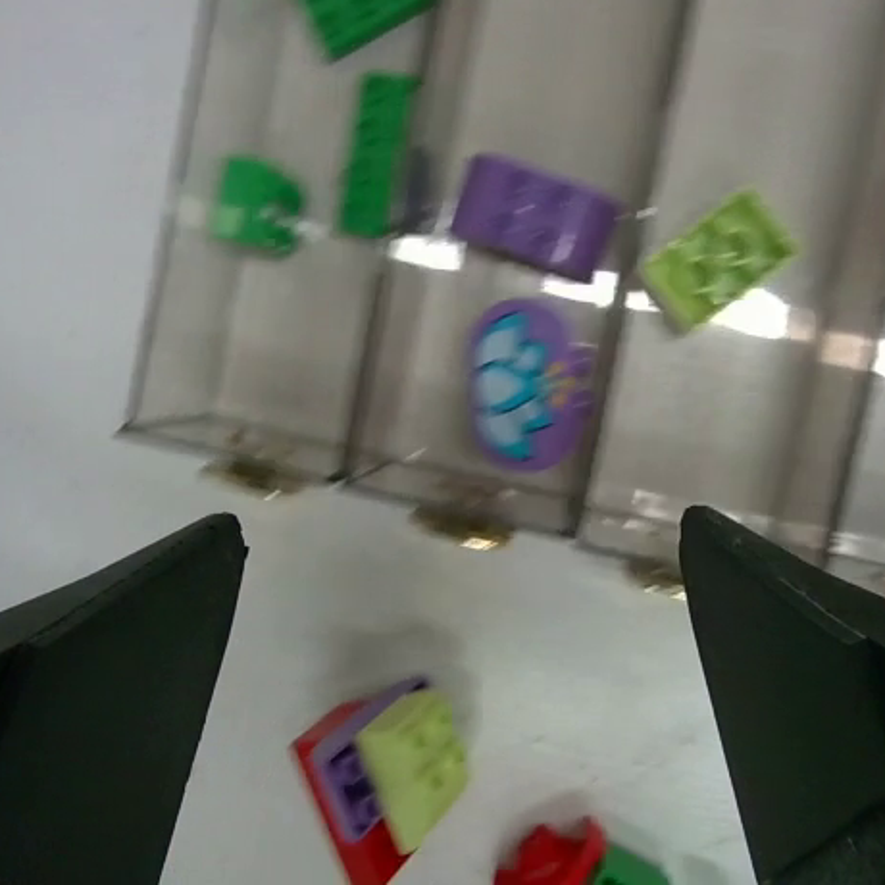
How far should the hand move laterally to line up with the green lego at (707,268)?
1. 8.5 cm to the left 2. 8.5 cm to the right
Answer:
2. 8.5 cm to the right
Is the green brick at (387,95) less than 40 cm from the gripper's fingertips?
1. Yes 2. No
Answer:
1. Yes
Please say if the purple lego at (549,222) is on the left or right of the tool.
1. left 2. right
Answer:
2. right
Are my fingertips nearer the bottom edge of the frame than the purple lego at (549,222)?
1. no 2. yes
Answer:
2. yes
